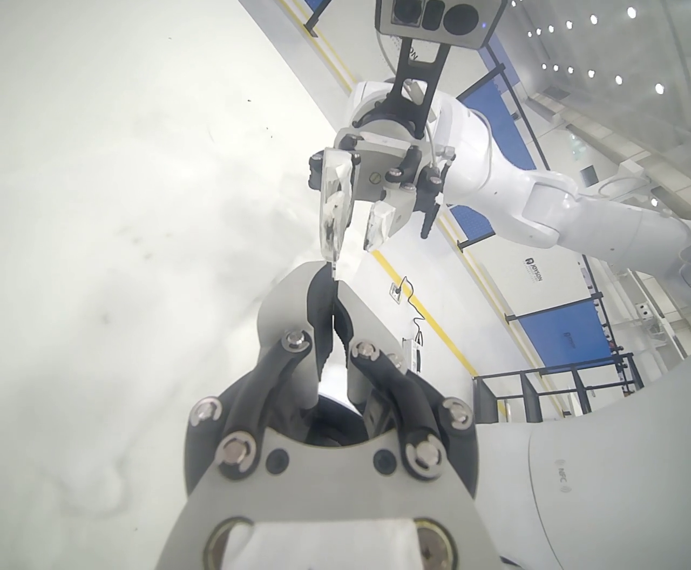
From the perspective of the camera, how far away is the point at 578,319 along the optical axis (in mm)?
3333

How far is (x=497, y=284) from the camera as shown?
351.0cm

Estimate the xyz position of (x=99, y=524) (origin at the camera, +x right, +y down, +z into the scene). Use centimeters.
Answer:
(-16.1, 16.3, 15.4)

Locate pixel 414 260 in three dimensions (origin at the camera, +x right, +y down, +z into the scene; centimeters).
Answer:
(69.9, -21.1, 229.5)

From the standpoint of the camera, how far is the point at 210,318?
0.841 feet

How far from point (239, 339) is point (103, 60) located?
341mm

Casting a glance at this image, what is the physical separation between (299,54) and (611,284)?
466.0 centimetres

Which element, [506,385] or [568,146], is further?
[568,146]

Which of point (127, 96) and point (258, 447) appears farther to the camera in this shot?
point (127, 96)

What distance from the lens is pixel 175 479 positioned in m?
0.196

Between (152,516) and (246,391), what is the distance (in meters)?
0.207

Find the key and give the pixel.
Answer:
(332,269)

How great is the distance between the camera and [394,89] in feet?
0.675

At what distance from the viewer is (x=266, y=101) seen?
0.443 m

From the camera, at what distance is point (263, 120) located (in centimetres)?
42.0

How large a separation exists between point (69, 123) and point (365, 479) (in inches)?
13.83

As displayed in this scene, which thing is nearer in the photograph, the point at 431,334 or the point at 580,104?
the point at 431,334

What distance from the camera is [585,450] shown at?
29.7 cm
